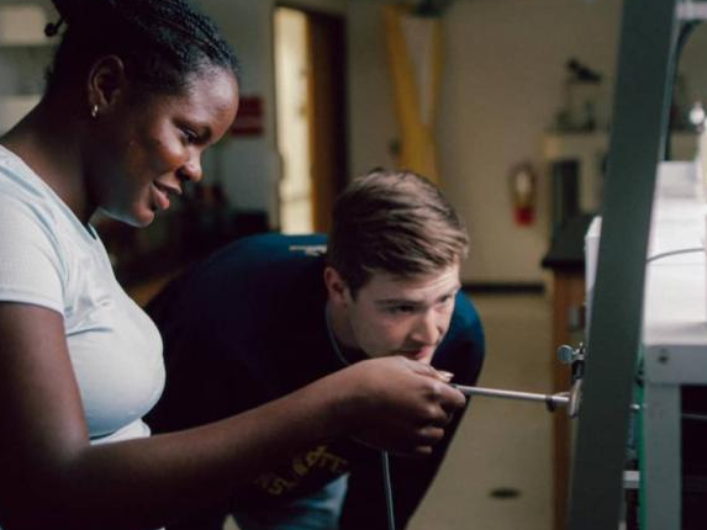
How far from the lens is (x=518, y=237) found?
7.19 m

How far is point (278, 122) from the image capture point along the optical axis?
5.93 meters

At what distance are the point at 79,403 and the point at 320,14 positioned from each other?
611 centimetres

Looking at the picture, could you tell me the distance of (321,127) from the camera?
23.6 ft

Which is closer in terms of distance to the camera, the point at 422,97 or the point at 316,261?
the point at 316,261

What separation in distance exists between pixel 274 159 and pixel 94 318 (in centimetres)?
470

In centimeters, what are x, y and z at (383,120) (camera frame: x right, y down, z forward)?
(21, -101, 728)

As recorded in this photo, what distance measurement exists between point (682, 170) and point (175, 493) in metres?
1.97

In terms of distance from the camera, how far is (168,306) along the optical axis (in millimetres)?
1850

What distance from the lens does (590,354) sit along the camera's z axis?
747 mm

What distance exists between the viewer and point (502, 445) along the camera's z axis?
4.15m

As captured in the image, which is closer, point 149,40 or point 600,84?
point 149,40

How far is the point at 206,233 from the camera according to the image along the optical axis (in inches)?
207

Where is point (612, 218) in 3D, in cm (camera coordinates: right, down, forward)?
(18, -3, 73)

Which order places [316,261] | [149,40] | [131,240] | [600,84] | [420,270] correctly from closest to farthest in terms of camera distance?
1. [149,40]
2. [420,270]
3. [316,261]
4. [131,240]
5. [600,84]

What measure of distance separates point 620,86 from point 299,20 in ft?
26.5

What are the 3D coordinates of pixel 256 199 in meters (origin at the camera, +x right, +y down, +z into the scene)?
(-0.53, -0.36, 5.70)

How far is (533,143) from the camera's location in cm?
704

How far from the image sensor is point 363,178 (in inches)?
62.6

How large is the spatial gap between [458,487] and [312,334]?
2.26 m

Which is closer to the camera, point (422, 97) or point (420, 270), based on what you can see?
point (420, 270)

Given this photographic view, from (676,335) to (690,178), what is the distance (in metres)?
1.77

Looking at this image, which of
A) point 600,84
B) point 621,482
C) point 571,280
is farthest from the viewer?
point 600,84
